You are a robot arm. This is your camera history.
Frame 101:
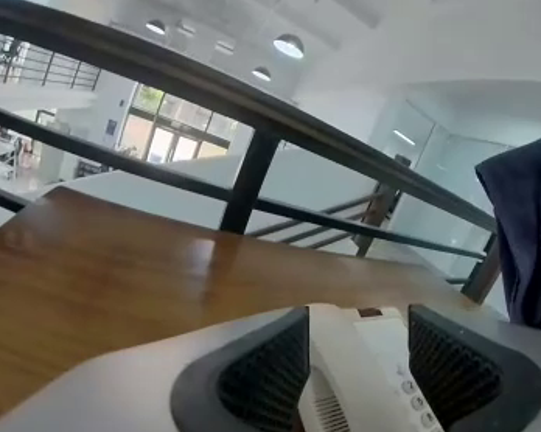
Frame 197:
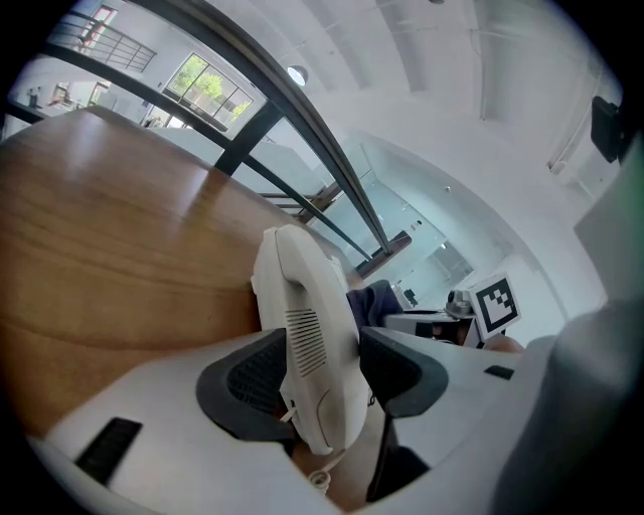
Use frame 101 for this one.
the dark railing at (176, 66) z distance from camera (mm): 419
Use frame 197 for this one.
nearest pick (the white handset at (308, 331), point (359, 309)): white handset at (308, 331)
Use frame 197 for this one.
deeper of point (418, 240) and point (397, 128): point (418, 240)
